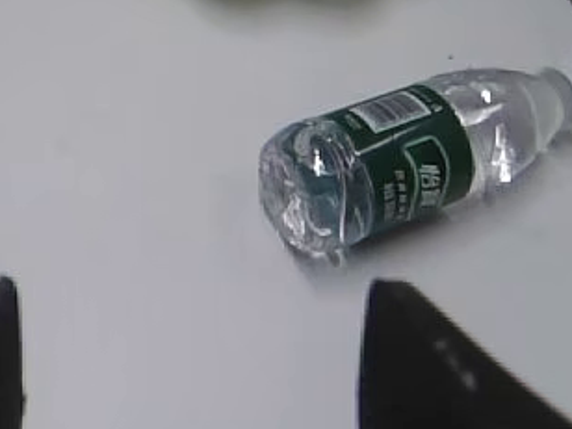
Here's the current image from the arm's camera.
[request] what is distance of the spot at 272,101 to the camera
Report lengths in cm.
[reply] Estimated at 48.4 centimeters.
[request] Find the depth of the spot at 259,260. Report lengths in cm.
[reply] 42.3 centimeters, roughly.
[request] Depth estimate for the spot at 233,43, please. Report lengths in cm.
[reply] The spot at 233,43 sits about 50.7 centimeters away.
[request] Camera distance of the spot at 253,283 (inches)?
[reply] Around 16.4 inches.
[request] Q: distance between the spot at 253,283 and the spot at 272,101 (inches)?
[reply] That's roughly 4.5 inches.
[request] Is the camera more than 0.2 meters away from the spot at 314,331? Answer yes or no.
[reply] Yes
